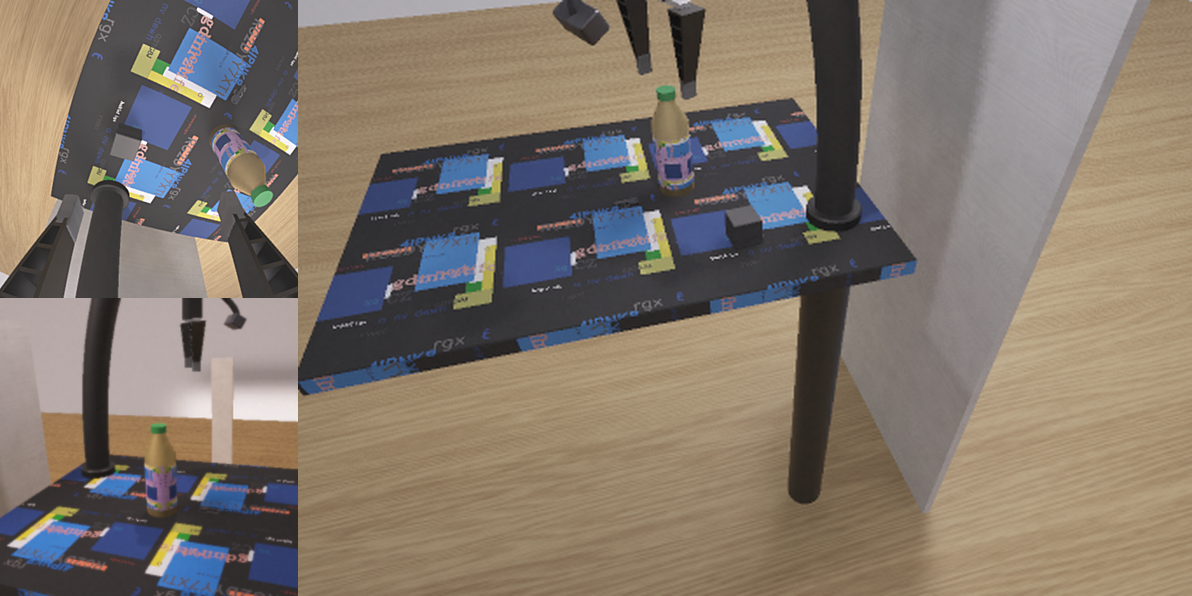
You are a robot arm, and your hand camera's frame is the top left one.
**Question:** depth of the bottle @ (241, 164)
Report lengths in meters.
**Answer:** 0.274 m

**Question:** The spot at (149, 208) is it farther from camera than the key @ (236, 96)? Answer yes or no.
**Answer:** yes

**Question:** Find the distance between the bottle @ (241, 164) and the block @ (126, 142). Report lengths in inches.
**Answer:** 7.4 in

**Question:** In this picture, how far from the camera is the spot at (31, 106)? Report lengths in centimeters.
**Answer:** 125.2 cm

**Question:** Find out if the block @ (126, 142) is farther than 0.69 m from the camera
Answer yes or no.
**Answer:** no

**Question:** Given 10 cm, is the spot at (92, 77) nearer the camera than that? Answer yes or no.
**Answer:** no

